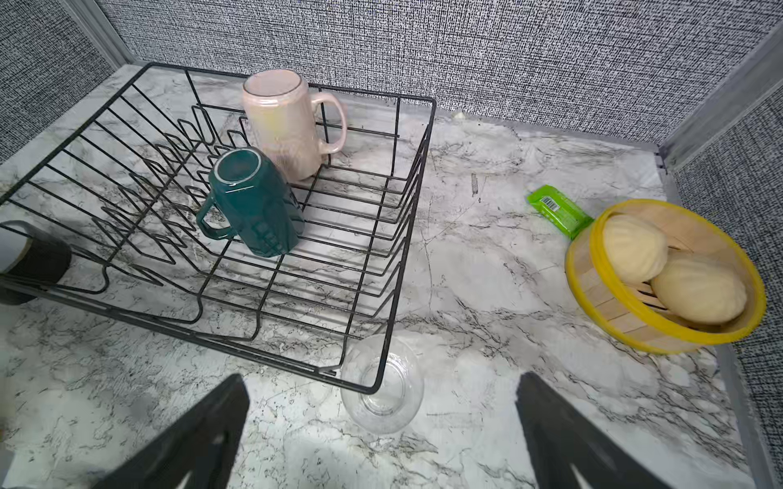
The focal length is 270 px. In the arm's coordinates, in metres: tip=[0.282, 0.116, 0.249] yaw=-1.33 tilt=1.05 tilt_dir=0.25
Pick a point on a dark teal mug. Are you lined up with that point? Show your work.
Dark teal mug: at (253, 204)
Going straight down, the gripper lands at: (384, 420)
Error right in the image ~ -0.138 m
Error up in the image ~ 0.175 m
Image right, in the arm's axes = (cos(yaw), sin(yaw)) = (cos(-1.33), sin(-1.33)) = (0.238, -0.971)
Image up, in the arm's axes = (-sin(yaw), cos(yaw)) = (0.971, 0.238)
Move = error right * image right + error up * image up = -0.138 * (0.238, -0.971) + 0.175 * (0.971, 0.238) = (0.137, 0.176) m
Goal = tip + move = (0.282, 0.116) + (0.137, 0.176) = (0.419, 0.292) m
Distance to move = sqrt(0.137**2 + 0.176**2) = 0.223 m
Lined up (within 0.02 m)? 0.223 >= 0.02, so no
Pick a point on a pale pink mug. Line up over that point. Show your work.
Pale pink mug: at (283, 126)
Going straight down, the gripper lands at: (384, 420)
Error right in the image ~ -0.130 m
Error up in the image ~ 0.289 m
Image right, in the arm's axes = (cos(yaw), sin(yaw)) = (cos(-1.33), sin(-1.33)) = (0.238, -0.971)
Image up, in the arm's axes = (-sin(yaw), cos(yaw)) = (0.971, 0.238)
Move = error right * image right + error up * image up = -0.130 * (0.238, -0.971) + 0.289 * (0.971, 0.238) = (0.250, 0.195) m
Goal = tip + move = (0.282, 0.116) + (0.250, 0.195) = (0.532, 0.311) m
Distance to move = sqrt(0.250**2 + 0.195**2) = 0.317 m
Lined up before the move (within 0.02 m)? 0.317 >= 0.02, so no
